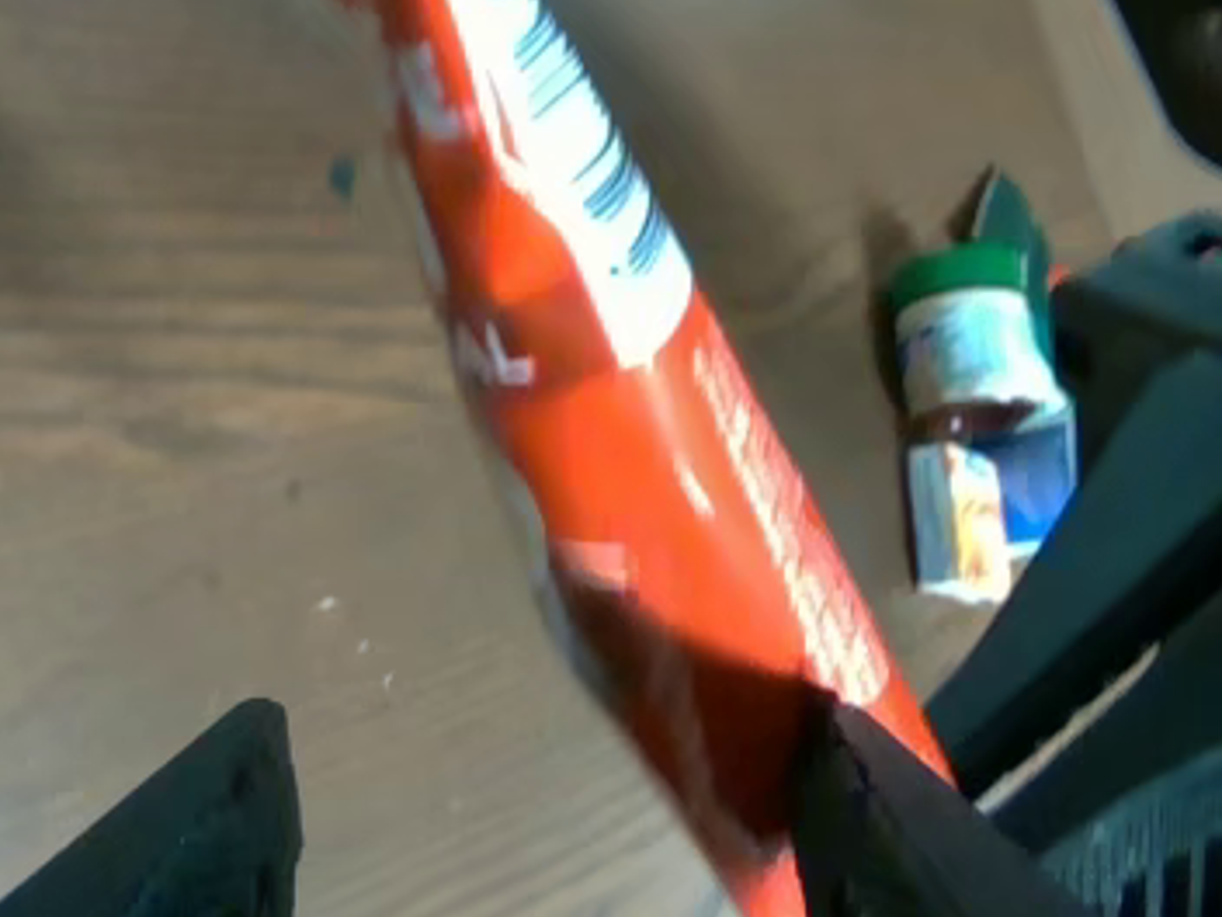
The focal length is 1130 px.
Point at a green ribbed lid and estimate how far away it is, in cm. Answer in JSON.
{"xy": [980, 262], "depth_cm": 58.6}
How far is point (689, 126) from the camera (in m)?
0.54
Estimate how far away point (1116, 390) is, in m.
0.15
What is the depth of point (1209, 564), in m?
0.12
